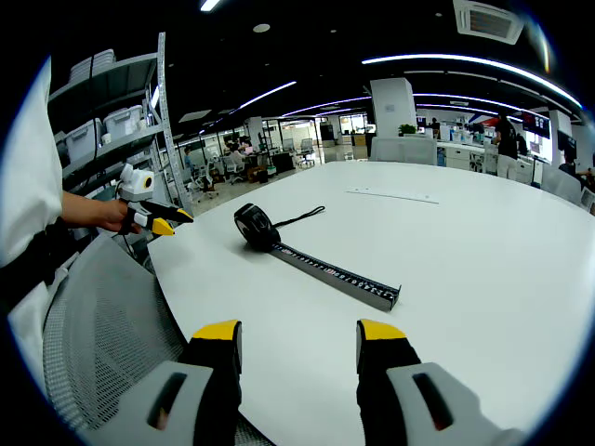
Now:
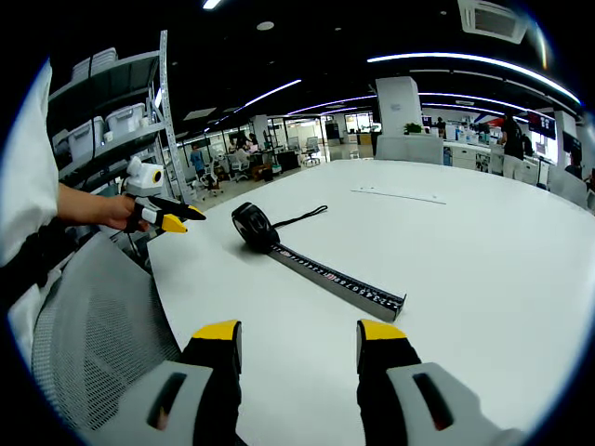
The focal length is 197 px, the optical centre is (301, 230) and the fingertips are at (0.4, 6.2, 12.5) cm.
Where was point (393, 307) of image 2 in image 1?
[389, 297]
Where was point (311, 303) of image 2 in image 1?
[313, 296]
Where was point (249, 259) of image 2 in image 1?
[251, 258]
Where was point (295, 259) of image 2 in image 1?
[296, 257]
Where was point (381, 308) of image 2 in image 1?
[378, 299]
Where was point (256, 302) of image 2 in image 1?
[258, 300]
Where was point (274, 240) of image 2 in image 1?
[275, 239]
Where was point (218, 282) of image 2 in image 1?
[223, 280]
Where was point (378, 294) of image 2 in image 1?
[375, 286]
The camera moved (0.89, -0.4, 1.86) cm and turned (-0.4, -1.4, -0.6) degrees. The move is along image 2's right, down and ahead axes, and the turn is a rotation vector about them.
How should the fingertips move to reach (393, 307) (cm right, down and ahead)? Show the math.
In image 1: (389, 297)
Lens distortion: too large to triangulate
Estimated depth ≈ 18.3 cm
Right of the camera ≈ 9.9 cm
Down from the camera ≈ 8.2 cm
Offset = (right, down, depth) - fingertips = (9.9, 8.2, 18.3) - (0.4, 6.2, 12.5) = (9.5, 2.0, 5.8) cm
Between the fingers? no
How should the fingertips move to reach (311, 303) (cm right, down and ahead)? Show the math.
In image 1: (313, 296)
Lens distortion: small
Corrected for the turn = (313, 296) rotated by (0.4, 1.4, 0.6) degrees = (317, 295)
Disparity in y = 295 - 303 = -8 px, too small to triangulate
Estimated depth ≈ 23.1 cm
Right of the camera ≈ 1.3 cm
Down from the camera ≈ 9.0 cm
Offset = (right, down, depth) - fingertips = (1.3, 9.0, 23.1) - (0.4, 6.2, 12.5) = (0.9, 2.8, 10.6) cm
Between the fingers? no
